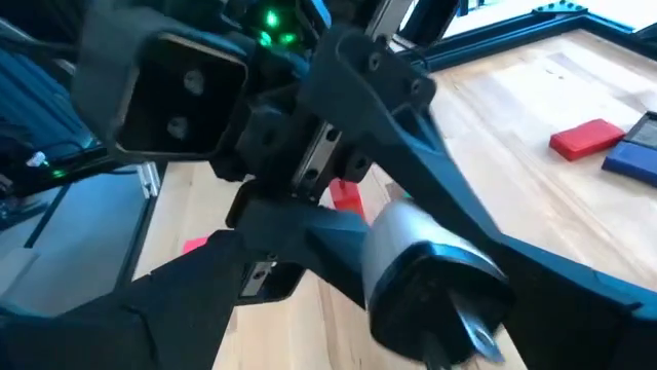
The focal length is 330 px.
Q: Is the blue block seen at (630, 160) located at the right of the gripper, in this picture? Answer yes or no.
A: yes
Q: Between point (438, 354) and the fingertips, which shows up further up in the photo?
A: the fingertips
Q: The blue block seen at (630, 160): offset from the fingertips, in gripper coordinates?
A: right by 0.282m; down by 0.037m; forward by 0.218m
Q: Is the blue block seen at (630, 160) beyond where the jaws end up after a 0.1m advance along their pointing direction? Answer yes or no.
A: yes
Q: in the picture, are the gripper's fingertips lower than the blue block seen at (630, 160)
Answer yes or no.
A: yes
